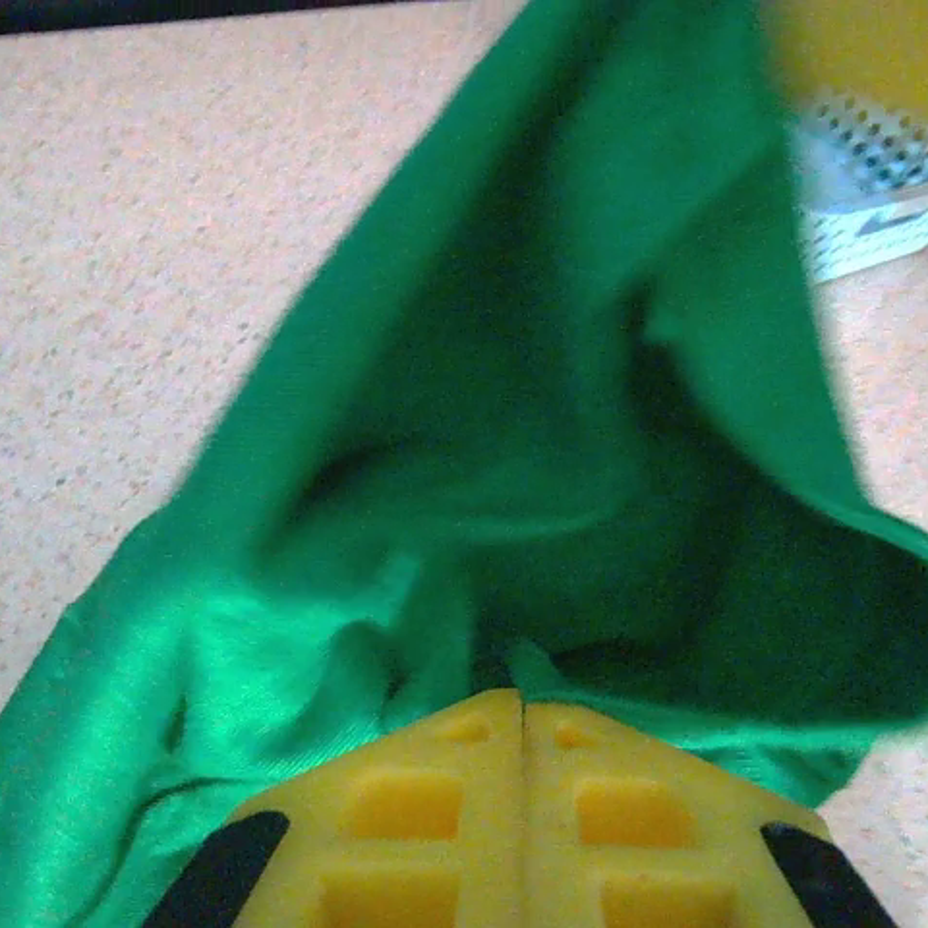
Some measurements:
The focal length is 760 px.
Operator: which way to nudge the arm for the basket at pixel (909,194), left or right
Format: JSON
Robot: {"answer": "right"}
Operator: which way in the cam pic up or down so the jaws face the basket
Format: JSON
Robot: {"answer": "up"}
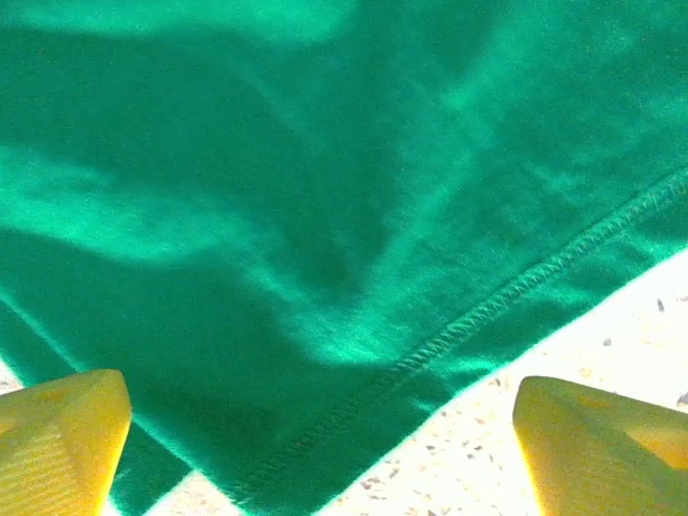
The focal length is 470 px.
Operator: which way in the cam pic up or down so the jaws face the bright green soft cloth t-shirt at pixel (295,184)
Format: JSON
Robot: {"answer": "up"}
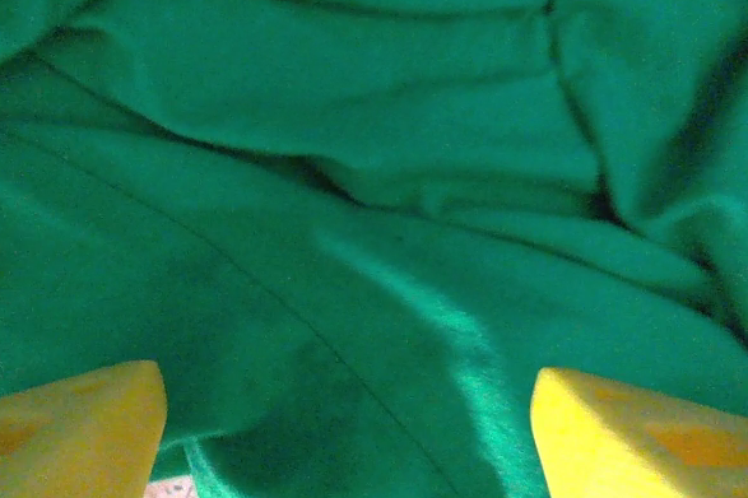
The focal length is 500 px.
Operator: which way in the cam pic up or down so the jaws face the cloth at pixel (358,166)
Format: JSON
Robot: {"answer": "up"}
